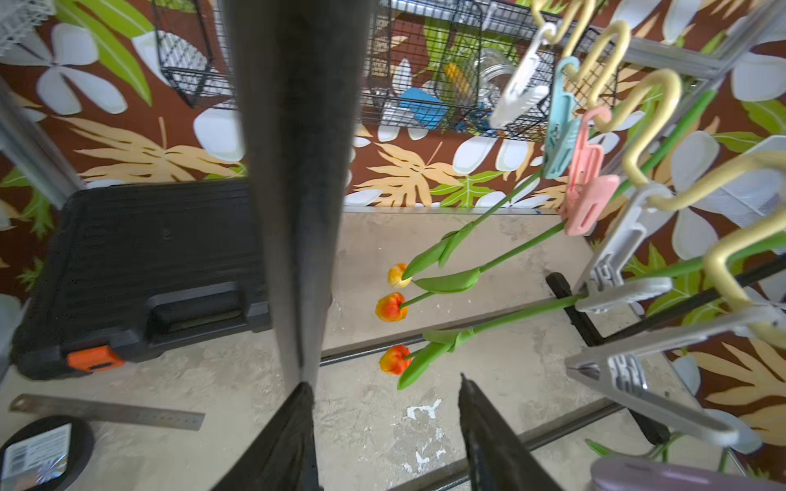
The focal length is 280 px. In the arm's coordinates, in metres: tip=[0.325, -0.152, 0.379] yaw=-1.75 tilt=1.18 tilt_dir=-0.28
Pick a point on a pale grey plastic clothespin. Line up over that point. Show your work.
Pale grey plastic clothespin: pixel (601, 282)
Where the gripper would land: (330, 466)
Offset right in the image ~ 0.107 m
Offset up in the image ~ 0.052 m
Image right, in the arm's axes = (cos(yaw), sin(yaw)) = (cos(-1.75), sin(-1.75)) = (-0.178, -0.984)
Image up, in the arm's axes = (-sin(yaw), cos(yaw)) = (0.984, -0.178)
Move = offset right * image right + offset up * image up = 0.107 * (-0.178, -0.984) + 0.052 * (0.984, -0.178) = (0.032, -0.115) m
Goal = tip + move = (0.325, -0.152) + (0.032, -0.115) = (0.357, -0.267) m
Distance to move = sqrt(0.032**2 + (-0.115)**2) = 0.119 m
Lined up before the move (within 0.02 m)? 0.119 >= 0.02, so no
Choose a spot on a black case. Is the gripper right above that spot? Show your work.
Black case: pixel (151, 282)
Where the gripper would land: (330, 466)
Offset right in the image ~ -0.273 m
Offset up in the image ~ 0.185 m
Image right, in the arm's axes = (cos(yaw), sin(yaw)) = (cos(-1.75), sin(-1.75)) = (-0.178, -0.984)
Image up, in the arm's axes = (-sin(yaw), cos(yaw)) = (0.984, -0.178)
Move = offset right * image right + offset up * image up = -0.273 * (-0.178, -0.984) + 0.185 * (0.984, -0.178) = (0.231, 0.236) m
Goal = tip + move = (0.325, -0.152) + (0.231, 0.236) = (0.556, 0.084) m
Distance to move = sqrt(0.231**2 + 0.236**2) = 0.330 m
Lined up (within 0.02 m)? 0.330 >= 0.02, so no
